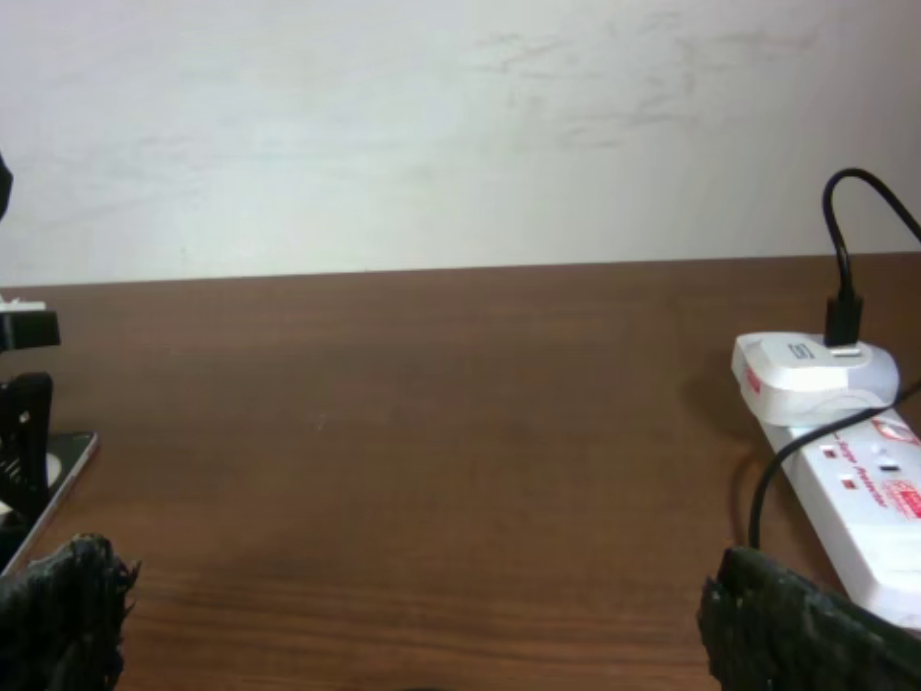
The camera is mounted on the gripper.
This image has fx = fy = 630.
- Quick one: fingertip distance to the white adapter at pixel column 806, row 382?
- Roughly 29.8 cm.
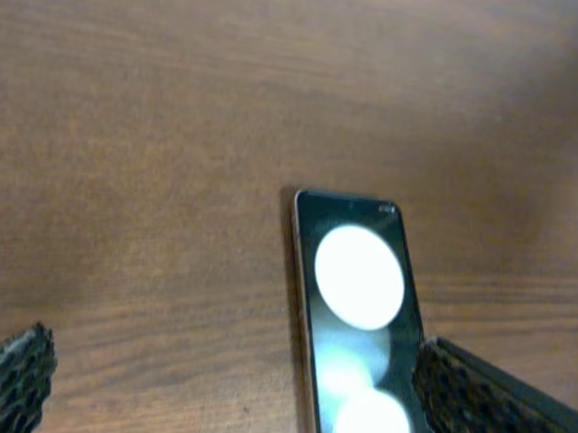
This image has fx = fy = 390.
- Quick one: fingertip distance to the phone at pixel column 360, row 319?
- Roughly 12.4 cm.
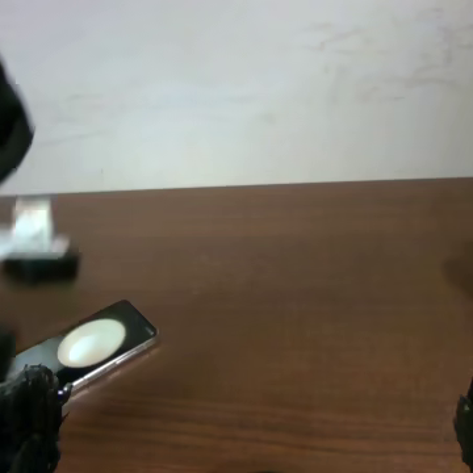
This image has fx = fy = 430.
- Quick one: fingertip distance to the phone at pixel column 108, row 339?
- Roughly 30.1 cm.
